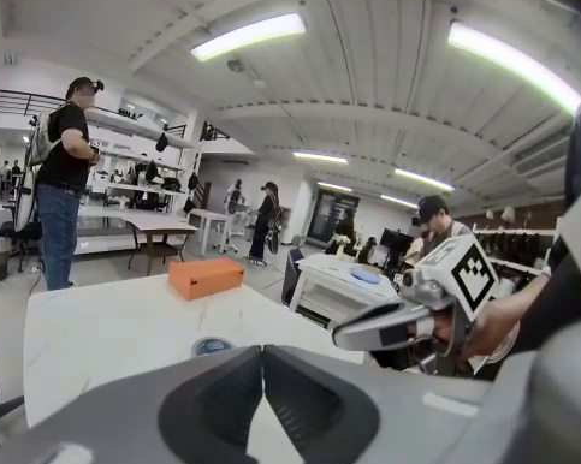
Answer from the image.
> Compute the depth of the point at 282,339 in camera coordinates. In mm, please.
435 millimetres
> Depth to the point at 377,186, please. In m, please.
5.635 metres
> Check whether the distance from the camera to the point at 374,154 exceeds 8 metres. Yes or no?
No
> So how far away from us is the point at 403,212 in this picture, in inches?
223.0 inches
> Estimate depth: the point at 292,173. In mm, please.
5255 millimetres
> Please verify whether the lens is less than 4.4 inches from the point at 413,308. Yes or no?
No
